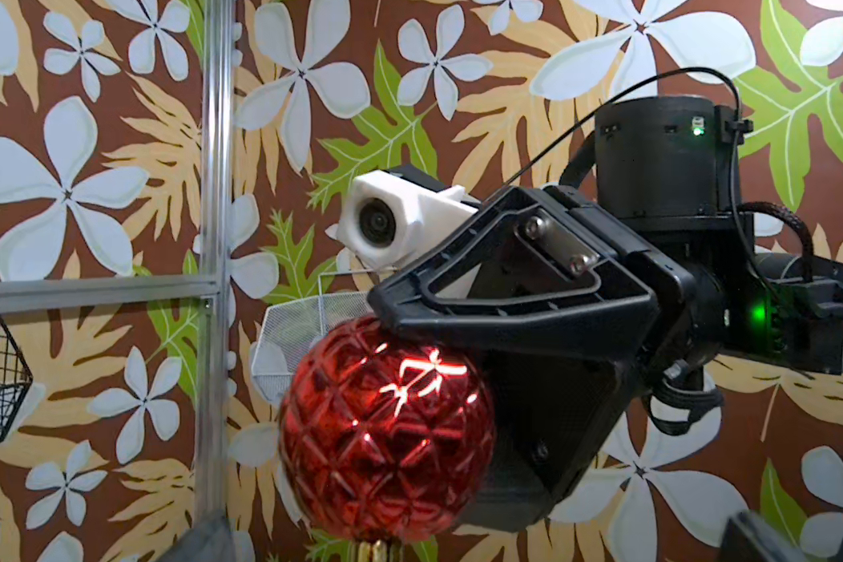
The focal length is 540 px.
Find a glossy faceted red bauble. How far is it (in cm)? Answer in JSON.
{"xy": [389, 404], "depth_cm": 12.5}
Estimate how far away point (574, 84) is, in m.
0.684
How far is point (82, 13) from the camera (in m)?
0.675
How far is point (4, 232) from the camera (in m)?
0.597
